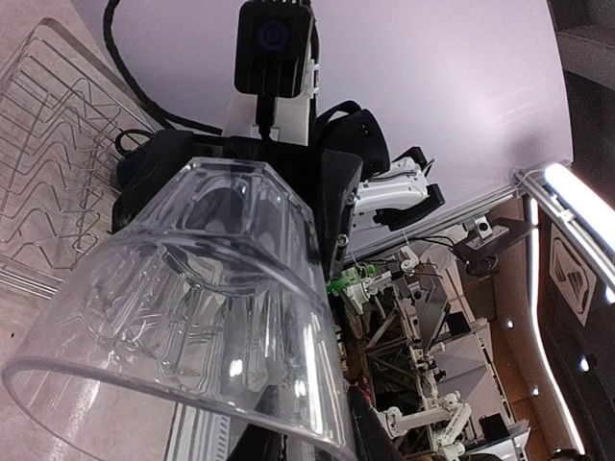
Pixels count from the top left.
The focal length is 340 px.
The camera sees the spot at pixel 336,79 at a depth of 65.5 cm.
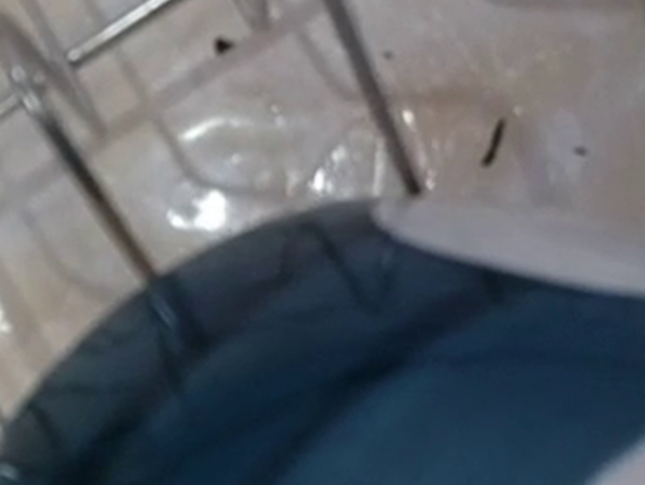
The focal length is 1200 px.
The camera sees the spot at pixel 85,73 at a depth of 21.4 cm.
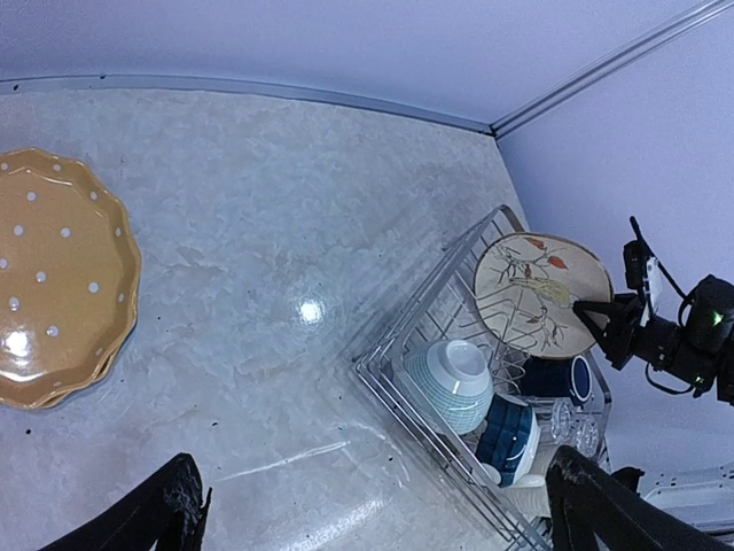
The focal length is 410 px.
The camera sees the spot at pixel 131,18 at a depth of 30.2 cm.
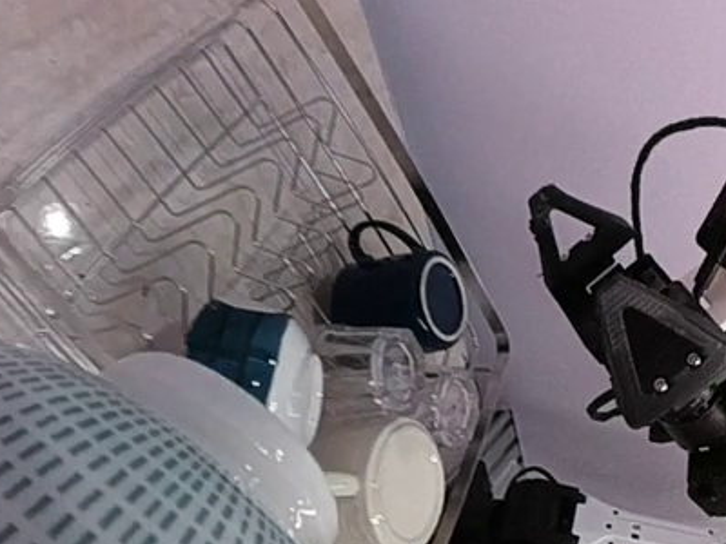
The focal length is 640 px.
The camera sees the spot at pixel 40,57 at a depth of 38.2 cm.
